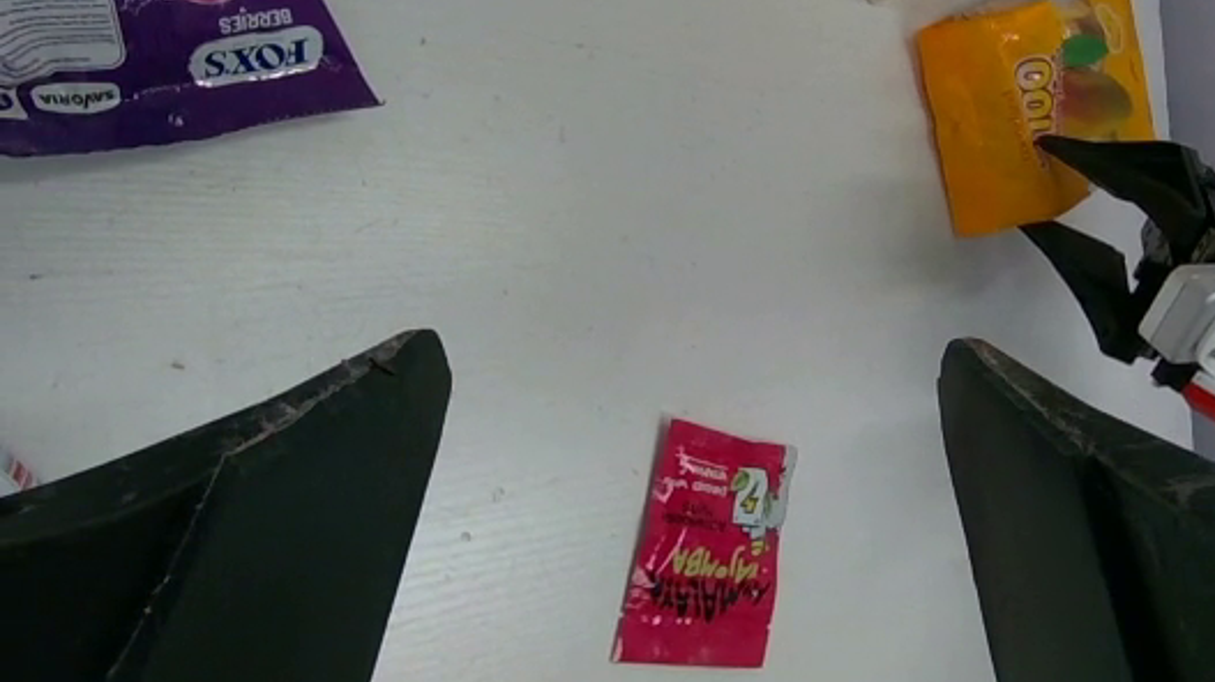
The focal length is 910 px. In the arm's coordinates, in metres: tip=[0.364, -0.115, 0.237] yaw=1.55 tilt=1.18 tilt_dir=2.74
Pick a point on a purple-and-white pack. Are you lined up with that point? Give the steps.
Purple-and-white pack: at (167, 17)
Where the gripper would land, going straight down: (287, 372)
Gap right in the picture ~ -0.052 m
Gap up in the picture ~ 0.104 m
Picture right, in the arm's axes = (cos(yaw), sin(yaw)) = (cos(1.55), sin(1.55)) = (0.021, 1.000)
Picture up, in the arm's axes = (-sin(yaw), cos(yaw)) = (-1.000, 0.021)
Move = gap right * picture right + gap up * picture up = -0.052 * (0.021, 1.000) + 0.104 * (-1.000, 0.021) = (-0.105, -0.050) m
Target = tip + move = (0.364, -0.115) + (-0.105, -0.050) = (0.259, -0.165) m
Distance to move = sqrt((-0.105)**2 + (-0.050)**2) = 0.116 m
Lined up (within 0.02 m)? 0.116 >= 0.02, so no
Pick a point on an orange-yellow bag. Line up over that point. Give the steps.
Orange-yellow bag: at (1043, 61)
Where the gripper would land, going straight down: (287, 372)
Gap right in the picture ~ 0.383 m
Gap up in the picture ~ 0.186 m
Picture right, in the arm's axes = (cos(yaw), sin(yaw)) = (cos(1.55), sin(1.55)) = (0.021, 1.000)
Picture up, in the arm's axes = (-sin(yaw), cos(yaw)) = (-1.000, 0.021)
Move = gap right * picture right + gap up * picture up = 0.383 * (0.021, 1.000) + 0.186 * (-1.000, 0.021) = (-0.178, 0.387) m
Target = tip + move = (0.364, -0.115) + (-0.178, 0.387) = (0.186, 0.272) m
Distance to move = sqrt((-0.178)**2 + 0.387**2) = 0.426 m
Already lined up (within 0.02 m)? 0.426 >= 0.02, so no
